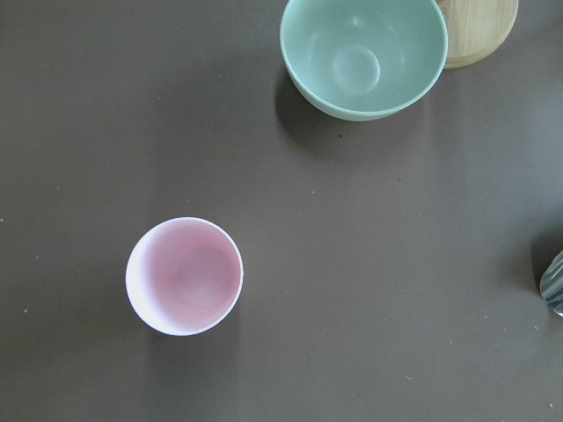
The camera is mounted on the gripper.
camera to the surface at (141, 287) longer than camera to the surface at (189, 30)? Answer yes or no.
No
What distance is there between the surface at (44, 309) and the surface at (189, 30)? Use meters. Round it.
0.28 metres
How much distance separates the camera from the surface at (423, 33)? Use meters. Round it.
0.34 metres
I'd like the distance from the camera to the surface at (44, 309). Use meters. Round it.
0.34 metres
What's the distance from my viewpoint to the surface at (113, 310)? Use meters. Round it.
0.34 metres
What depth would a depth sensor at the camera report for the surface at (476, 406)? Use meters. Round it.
0.33 metres
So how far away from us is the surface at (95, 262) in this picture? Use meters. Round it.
0.35 metres
